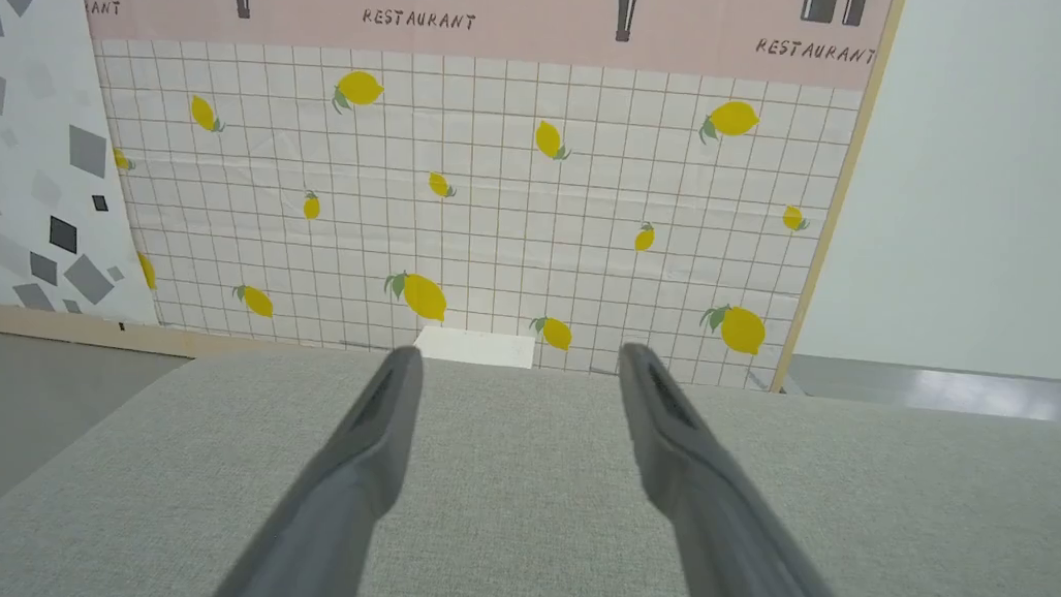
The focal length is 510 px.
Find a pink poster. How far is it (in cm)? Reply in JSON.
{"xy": [784, 27], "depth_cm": 72.4}
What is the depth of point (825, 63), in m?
0.73
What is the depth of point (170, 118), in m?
0.88
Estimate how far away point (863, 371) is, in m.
1.13
